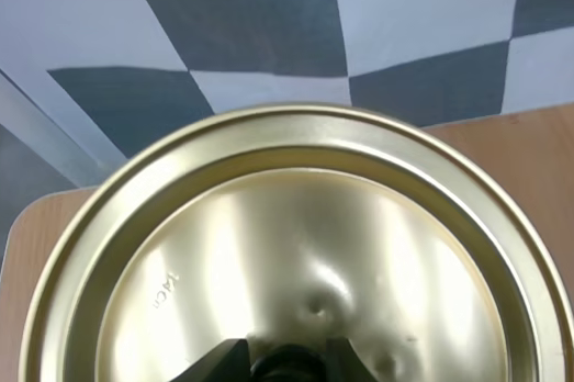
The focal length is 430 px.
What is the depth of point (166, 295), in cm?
15.5
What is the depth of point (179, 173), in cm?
15.4
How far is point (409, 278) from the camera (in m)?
0.15
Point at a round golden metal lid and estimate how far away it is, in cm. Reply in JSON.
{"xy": [276, 225], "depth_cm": 15.5}
